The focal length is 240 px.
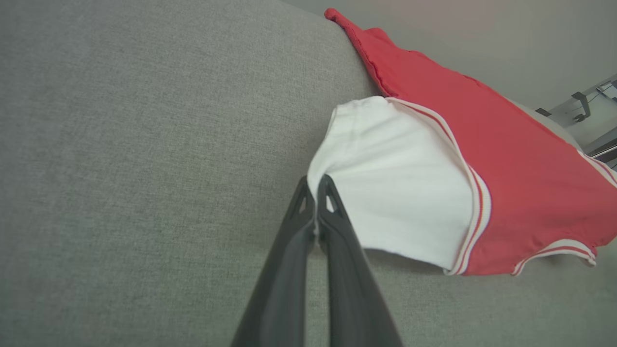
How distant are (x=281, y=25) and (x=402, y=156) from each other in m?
0.214

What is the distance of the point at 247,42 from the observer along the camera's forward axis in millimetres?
231

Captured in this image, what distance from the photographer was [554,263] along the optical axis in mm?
271

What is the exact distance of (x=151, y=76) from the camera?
0.586 feet

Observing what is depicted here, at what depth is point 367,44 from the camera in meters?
0.305

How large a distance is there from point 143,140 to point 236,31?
149 millimetres

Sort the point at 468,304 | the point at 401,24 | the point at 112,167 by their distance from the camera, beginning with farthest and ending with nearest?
the point at 401,24
the point at 468,304
the point at 112,167

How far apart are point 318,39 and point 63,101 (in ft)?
0.818

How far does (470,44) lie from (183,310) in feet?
2.432

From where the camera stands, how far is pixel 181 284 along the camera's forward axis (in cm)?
13.7

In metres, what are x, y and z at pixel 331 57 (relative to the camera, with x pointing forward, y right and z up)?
(0.272, 0.027, 0.137)

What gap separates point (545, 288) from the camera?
0.819 ft

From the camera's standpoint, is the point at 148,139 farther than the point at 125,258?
Yes

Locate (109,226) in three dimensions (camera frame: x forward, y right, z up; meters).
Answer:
(0.134, -0.115, -0.031)

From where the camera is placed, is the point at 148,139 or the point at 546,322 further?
the point at 546,322

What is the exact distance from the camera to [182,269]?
0.459ft

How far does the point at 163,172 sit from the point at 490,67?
0.784 meters

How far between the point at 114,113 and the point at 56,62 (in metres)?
0.063

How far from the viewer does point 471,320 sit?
200mm

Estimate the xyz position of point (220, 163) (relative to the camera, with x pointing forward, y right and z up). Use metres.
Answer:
(0.171, -0.064, 0.008)

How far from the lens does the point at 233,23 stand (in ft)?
0.780

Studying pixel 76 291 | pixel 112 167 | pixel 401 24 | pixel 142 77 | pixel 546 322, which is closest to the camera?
pixel 76 291
